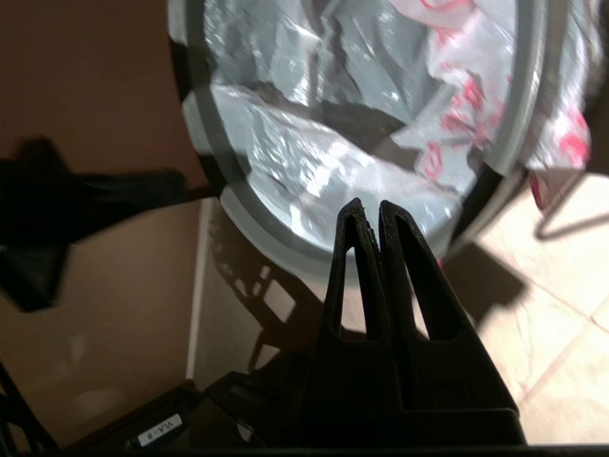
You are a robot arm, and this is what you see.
Taking depth into account, the point at x=228, y=362 and the point at x=607, y=282 are 0.86m apart.
The z-distance from the camera to the point at x=601, y=255 is 0.38m.
In this image, the depth of the point at x=572, y=339 is roughly 0.41m.
The point at x=220, y=225 is at a depth of 0.90m.
The nearer to the camera, of the point at x=190, y=322 and the point at x=607, y=282, is the point at x=607, y=282.
